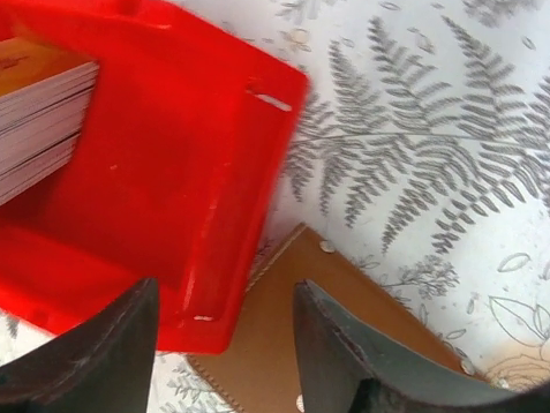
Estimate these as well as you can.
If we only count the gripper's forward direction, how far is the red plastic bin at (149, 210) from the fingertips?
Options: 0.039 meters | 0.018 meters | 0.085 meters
0.085 meters

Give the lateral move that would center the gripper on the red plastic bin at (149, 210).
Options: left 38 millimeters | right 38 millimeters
left 38 millimeters

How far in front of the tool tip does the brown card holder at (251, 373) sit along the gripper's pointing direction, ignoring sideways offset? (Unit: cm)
0.6 centimeters

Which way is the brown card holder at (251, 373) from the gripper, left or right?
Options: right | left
right

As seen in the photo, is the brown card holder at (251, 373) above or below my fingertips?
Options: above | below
below

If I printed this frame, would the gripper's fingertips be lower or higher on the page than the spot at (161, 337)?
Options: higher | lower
higher

